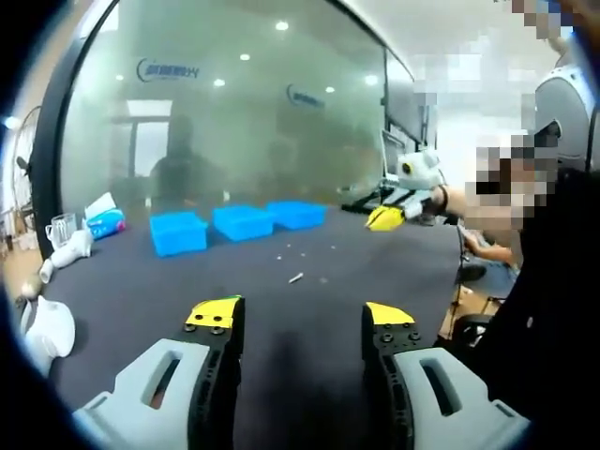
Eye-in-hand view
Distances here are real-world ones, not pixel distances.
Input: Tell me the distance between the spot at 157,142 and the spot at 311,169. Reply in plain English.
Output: It comes to 696 millimetres.
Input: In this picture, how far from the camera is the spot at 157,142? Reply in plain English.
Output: About 471 millimetres from the camera.
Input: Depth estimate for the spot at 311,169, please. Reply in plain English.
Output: Around 947 millimetres.
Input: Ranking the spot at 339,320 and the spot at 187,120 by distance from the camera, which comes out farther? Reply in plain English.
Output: That would be the spot at 187,120.
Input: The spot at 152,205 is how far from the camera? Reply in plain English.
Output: Estimated at 507 millimetres.
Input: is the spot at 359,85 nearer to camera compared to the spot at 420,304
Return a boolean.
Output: False
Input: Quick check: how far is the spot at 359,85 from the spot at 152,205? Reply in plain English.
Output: Roughly 1323 millimetres.
